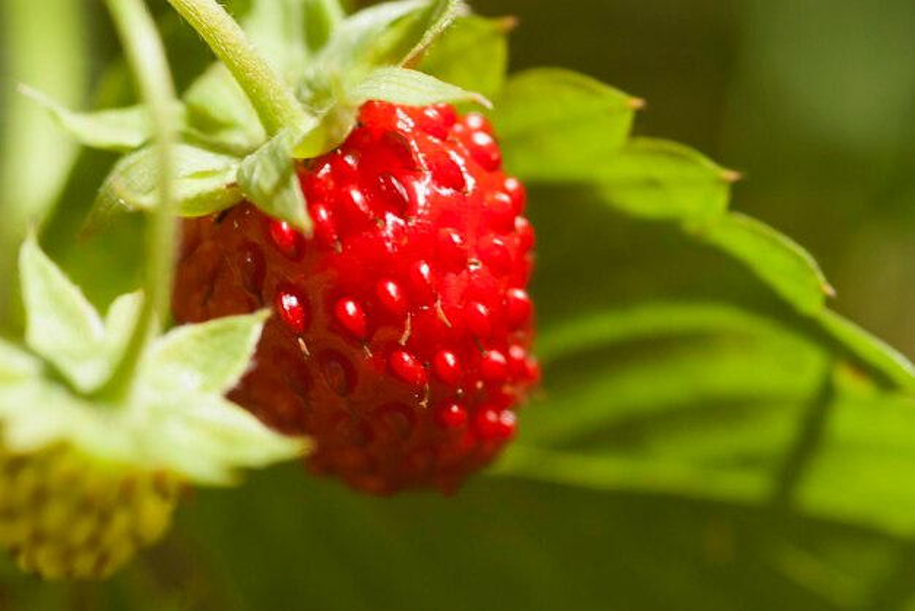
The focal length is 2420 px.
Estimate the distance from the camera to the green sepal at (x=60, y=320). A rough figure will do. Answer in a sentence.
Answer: The distance between the lens and the green sepal at (x=60, y=320) is 7 cm.
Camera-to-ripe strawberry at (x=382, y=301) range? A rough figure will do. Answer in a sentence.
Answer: Relative to the camera, the ripe strawberry at (x=382, y=301) sits at a depth of 8 cm.
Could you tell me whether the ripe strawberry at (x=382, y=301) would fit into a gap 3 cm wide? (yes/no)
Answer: yes
